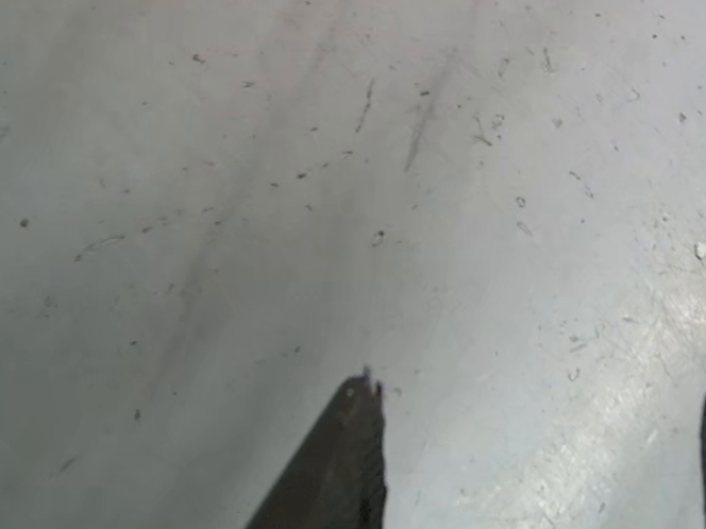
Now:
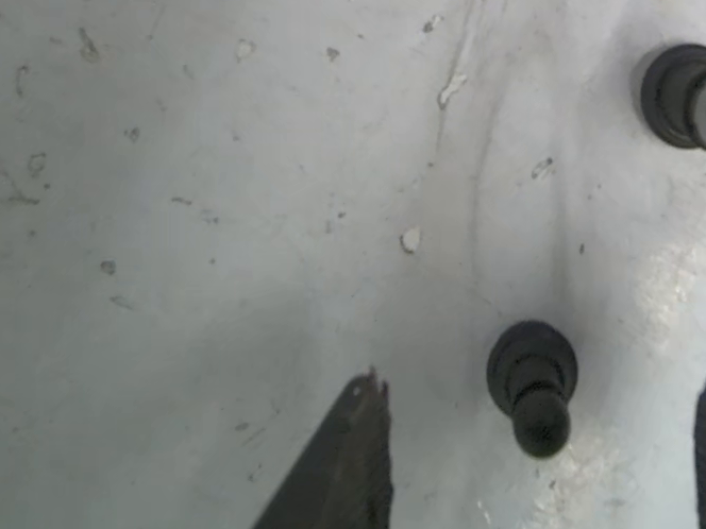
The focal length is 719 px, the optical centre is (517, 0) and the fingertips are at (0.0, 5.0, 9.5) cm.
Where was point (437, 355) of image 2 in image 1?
[700, 331]
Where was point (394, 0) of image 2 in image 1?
out of view
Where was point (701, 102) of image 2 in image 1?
out of view
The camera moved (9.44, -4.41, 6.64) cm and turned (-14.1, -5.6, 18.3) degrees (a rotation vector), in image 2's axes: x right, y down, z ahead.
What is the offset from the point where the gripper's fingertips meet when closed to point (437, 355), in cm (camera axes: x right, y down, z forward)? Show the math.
Same point in image 1: (700, 331)
Lens distortion: small
Without the rotation = (700, 331) rotated by (14.1, 5.6, -18.3) degrees = (826, 65)
Disparity in x = 826 - 437 = 389 px
Pixels from centre = 826 - 517 = 309 px
Depth = (focal length × move right - pixels from centre × move ahead) / disparity = (719 × 9.44 - 309 × 6.64) / 389 = (6787.36 - 2051.76) / 389 = 4735.6 / 389 = 12.2 cm
Right of the camera ≈ -1.4 cm
Down from the camera ≈ 5.7 cm
Offset = (right, down, depth) - fingertips = (-1.4, 5.7, 12.2) - (0.0, 5.0, 9.5) = (-1.4, 0.7, 2.7) cm
Between the fingers? no
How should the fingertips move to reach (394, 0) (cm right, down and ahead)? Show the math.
Same point in image 1: out of view, so can't triangulate
Depth ≈ 12.4 cm
Right of the camera = (x - centre x) × depth / focal length = (394 - 517) × 12.4 / 719 = -2.1 cm
Down from the camera = (y - centre y) × depth / focal length = (0 - 0) × 12.4 / 719 = 0.0 cm
Offset = (right, down, depth) - fingertips = (-2.1, 0.0, 12.4) - (0.0, 5.0, 9.5) = (-2.1, -5.0, 2.9) cm
Between the fingers? no
